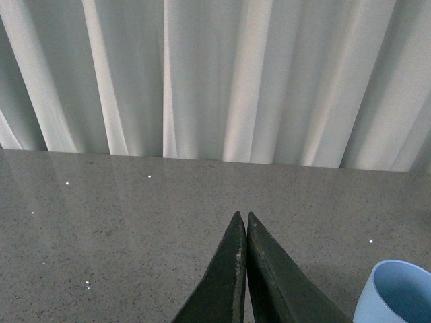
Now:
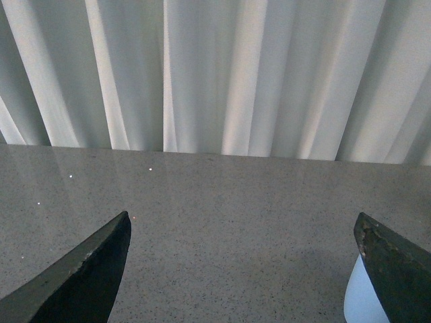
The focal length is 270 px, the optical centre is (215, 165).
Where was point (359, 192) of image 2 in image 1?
[365, 201]
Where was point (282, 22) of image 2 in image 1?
[287, 26]
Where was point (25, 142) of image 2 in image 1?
[21, 147]
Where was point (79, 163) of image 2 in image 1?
[76, 169]
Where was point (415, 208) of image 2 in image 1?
[424, 219]
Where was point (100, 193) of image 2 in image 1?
[97, 202]
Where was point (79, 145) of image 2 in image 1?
[76, 150]
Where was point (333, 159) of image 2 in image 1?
[337, 167]
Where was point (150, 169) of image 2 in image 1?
[149, 176]
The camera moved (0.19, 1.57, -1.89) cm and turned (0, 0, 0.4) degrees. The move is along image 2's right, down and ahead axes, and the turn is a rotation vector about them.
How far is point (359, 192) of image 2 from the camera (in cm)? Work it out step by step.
In image 1: (365, 201)
Lens distortion: small
Corrected for the turn = (365, 201) rotated by (0, 0, -0.4) degrees = (365, 200)
Shift in y = 200 - 192 = 8 px, too small to triangulate
Depth by eye ≈ 56.9 cm
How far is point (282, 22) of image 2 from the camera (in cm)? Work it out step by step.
In image 1: (287, 26)
Lens distortion: small
Corrected for the turn = (287, 26) rotated by (0, 0, -0.4) degrees = (286, 26)
Shift in x = 286 - 282 = 4 px, too small to triangulate
Depth by eye ≈ 50.6 cm
